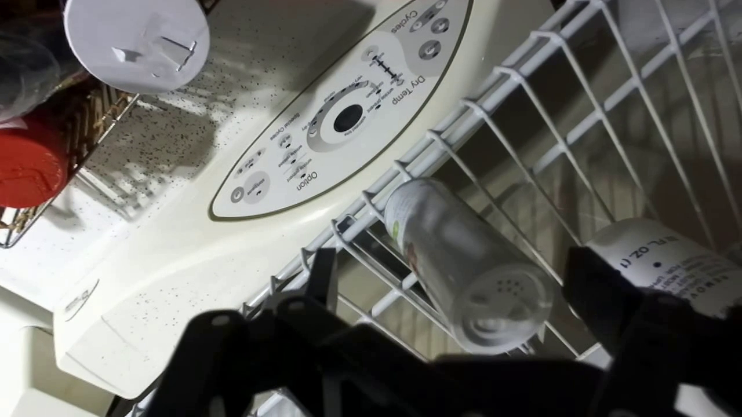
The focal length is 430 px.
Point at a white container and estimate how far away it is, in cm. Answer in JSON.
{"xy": [488, 287], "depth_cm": 14.6}
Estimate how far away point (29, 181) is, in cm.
33.9
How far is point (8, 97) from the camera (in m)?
0.262
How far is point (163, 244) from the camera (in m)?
0.471
